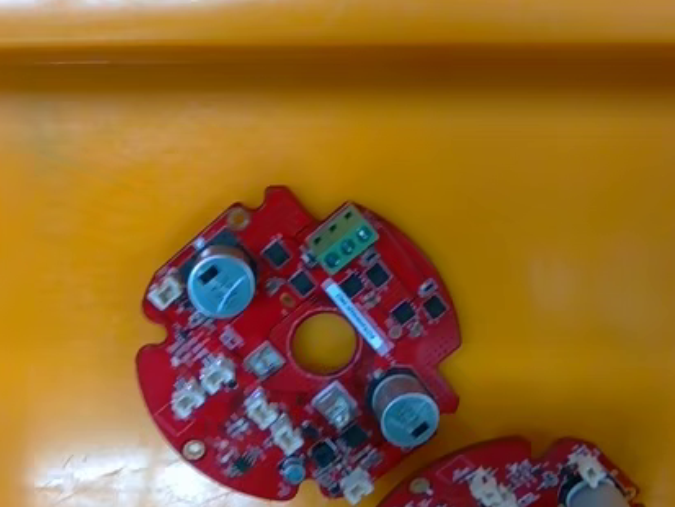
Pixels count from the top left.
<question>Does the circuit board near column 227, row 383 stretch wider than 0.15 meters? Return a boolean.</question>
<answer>false</answer>
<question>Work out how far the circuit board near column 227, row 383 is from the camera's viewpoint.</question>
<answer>0.184 meters</answer>
